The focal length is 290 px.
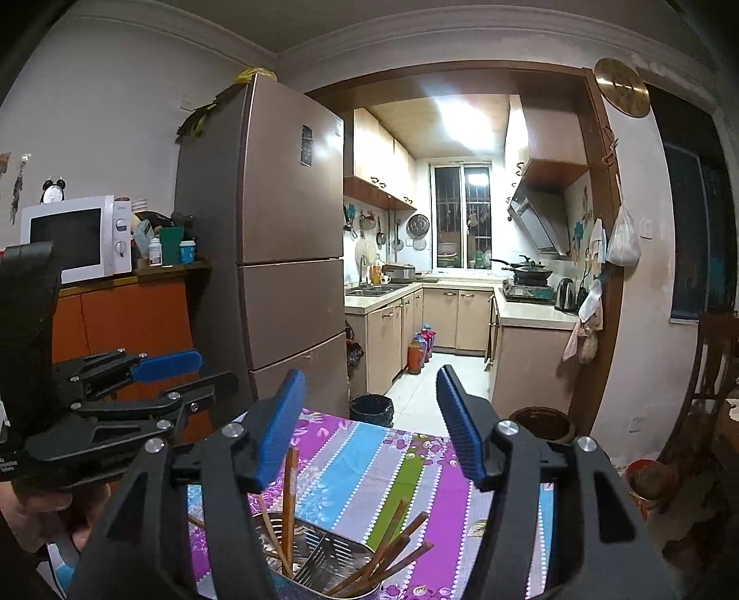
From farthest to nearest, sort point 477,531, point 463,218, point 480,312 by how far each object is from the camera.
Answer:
point 463,218
point 480,312
point 477,531

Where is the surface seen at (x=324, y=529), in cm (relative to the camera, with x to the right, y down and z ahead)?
(-4.8, 22.9, 21.9)

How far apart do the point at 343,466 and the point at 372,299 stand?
61.64 inches

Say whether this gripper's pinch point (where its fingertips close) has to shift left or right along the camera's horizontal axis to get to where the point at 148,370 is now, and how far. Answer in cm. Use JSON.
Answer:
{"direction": "left", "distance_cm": 15.7}

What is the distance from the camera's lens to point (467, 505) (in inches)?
14.48

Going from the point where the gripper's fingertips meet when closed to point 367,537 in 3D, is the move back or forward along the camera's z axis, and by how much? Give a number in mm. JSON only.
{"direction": "forward", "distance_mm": 190}

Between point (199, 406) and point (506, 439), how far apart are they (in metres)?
0.149

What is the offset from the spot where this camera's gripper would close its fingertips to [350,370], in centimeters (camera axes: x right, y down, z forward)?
(-13.6, 39.2, 169.5)

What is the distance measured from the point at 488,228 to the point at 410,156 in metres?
1.286

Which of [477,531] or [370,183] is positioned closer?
[477,531]

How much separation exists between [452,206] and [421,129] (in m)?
1.192

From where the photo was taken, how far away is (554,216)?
1675mm

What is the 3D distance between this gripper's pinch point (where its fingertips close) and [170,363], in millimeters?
153

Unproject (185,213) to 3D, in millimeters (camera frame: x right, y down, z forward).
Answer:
(-797, -397, 981)

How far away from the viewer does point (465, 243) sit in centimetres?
332.7

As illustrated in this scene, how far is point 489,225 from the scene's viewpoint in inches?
125.03

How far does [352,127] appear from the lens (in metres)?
1.730

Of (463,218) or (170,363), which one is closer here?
(170,363)

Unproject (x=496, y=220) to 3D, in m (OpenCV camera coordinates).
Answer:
(1.509, -1.020, 3.076)

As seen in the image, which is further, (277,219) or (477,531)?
(277,219)

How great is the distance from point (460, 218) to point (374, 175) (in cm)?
160.7

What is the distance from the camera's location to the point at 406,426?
1777 mm

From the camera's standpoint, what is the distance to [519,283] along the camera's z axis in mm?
1915

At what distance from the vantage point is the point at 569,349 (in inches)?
45.86

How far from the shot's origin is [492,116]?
72.94 inches

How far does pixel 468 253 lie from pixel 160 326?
3292 millimetres

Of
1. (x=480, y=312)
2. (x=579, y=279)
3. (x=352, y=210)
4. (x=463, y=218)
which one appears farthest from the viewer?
(x=463, y=218)
